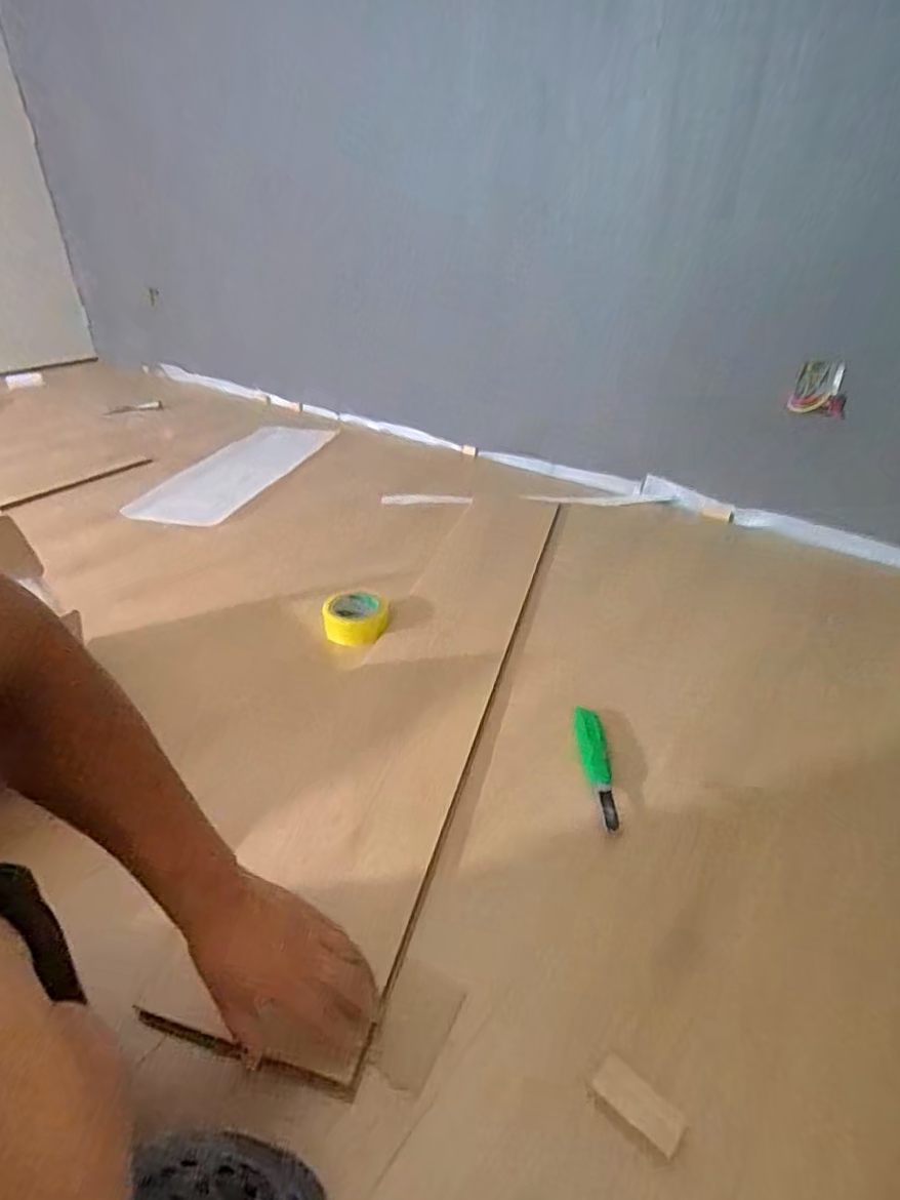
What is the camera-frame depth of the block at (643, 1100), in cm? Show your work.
Edges: (596, 1068), (680, 1143)
True size across the line of sight ≈ 8.8 cm
Size in the image = sqrt((680 - 596)^2 + (1143 - 1068)^2) = 113 px
Focal length ≈ 610 px
Depth = focal length * true size / size in the image = 610 * 8.8 / 113 = 47.5 cm
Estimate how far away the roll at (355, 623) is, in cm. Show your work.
Edges: (321, 619), (389, 619)
True size across the line of sight ≈ 11.5 cm
Size in the image = 389 - 321 = 68 px
Depth = focal length * true size / size in the image = 610 * 11.5 / 68 = 103.2 cm
